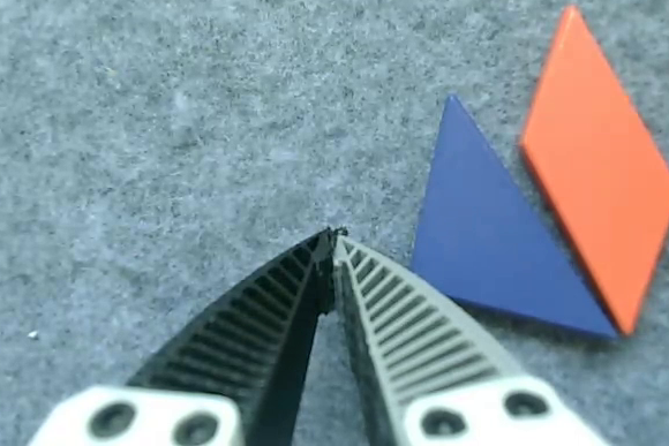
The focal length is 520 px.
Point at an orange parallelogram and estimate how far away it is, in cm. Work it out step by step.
Pixel: (599, 166)
Edge pixels: (548, 198), (652, 141)
Apparent span = √((652 − 548)² + (198 − 141)²) = 119 px
Physical span ≈ 2.5 cm
Depth = focal length × physical span ÷ apparent span = 520 × 2.5 ÷ 119 = 10.9 cm
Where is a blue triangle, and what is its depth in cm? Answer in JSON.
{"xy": [486, 250], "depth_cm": 11.7}
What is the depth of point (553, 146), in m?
0.12
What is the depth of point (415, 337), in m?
0.09
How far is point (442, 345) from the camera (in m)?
0.09
